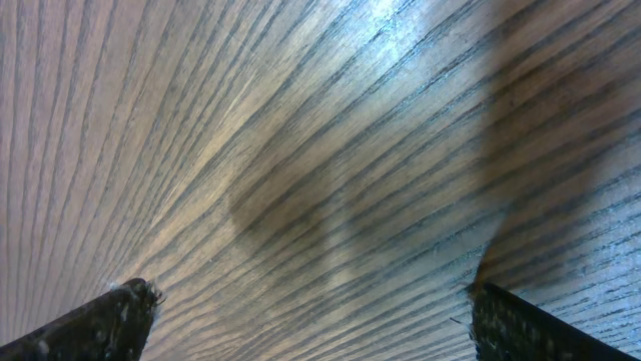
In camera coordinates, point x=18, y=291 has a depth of 0.253 meters.
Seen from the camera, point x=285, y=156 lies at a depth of 0.107 meters.
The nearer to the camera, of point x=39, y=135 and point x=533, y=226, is point x=533, y=226.
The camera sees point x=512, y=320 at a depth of 0.078 meters.
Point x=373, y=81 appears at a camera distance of 0.087 meters.
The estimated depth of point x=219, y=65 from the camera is 0.103 meters.
